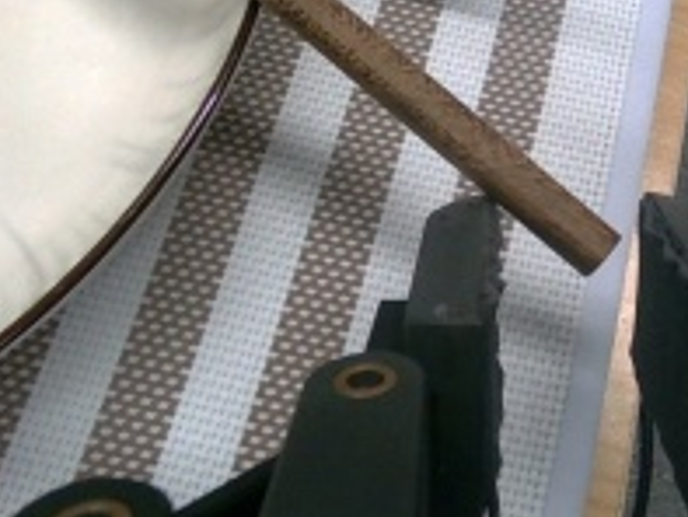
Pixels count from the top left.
**what depth is the striped placemat @ (340, 270) at
(Unit: cm)**
13.1 centimetres

**Of point (291, 207) and the wooden chopstick @ (319, 15), which sits deeper in the scene?**
point (291, 207)

**Need to know the nearer one: point (427, 5) or point (501, 504).**
point (501, 504)

